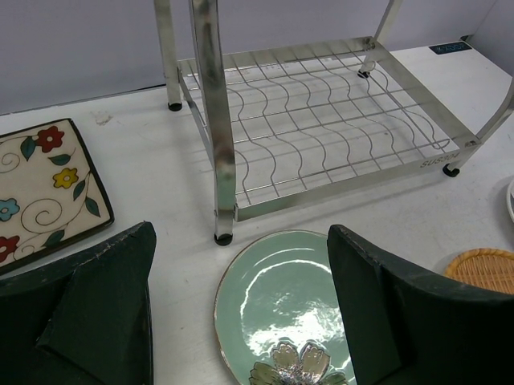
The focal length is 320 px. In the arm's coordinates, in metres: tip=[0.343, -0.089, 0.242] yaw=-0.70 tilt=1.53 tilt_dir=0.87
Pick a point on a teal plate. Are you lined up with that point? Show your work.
Teal plate: at (279, 321)
Where the gripper would land, going straight down: (226, 339)
Gap right in the picture ≈ 0.057 m
Gap up in the picture ≈ 0.021 m
Picture right, in the arm's axes = (cos(yaw), sin(yaw)) = (cos(-0.70), sin(-0.70)) = (0.765, -0.644)
Picture up, in the arm's axes = (-sin(yaw), cos(yaw)) = (0.644, 0.765)
Move = gap right × picture right + gap up × picture up = 0.057 × (0.765, -0.644) + 0.021 × (0.644, 0.765) = (0.057, -0.021) m
New position = tip + move = (0.343, -0.089) + (0.057, -0.021) = (0.400, -0.110) m
Distance to move = √(0.057² + (-0.021)²) = 0.061 m
Lined up (within 0.02 m)? 0.061 ≥ 0.02, so no
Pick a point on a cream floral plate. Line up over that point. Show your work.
Cream floral plate: at (54, 200)
Where the gripper would land, going straight down: (226, 339)
Gap right in the picture ≈ -0.230 m
Gap up in the picture ≈ 0.157 m
Picture right, in the arm's axes = (cos(yaw), sin(yaw)) = (cos(-0.70), sin(-0.70)) = (0.765, -0.644)
Picture up, in the arm's axes = (-sin(yaw), cos(yaw)) = (0.644, 0.765)
Move = gap right × picture right + gap up × picture up = -0.230 × (0.765, -0.644) + 0.157 × (0.644, 0.765) = (-0.075, 0.268) m
New position = tip + move = (0.343, -0.089) + (-0.075, 0.268) = (0.268, 0.179) m
Distance to move = √((-0.075)² + 0.268²) = 0.278 m
Lined up already (within 0.02 m)? 0.278 ≥ 0.02, so no
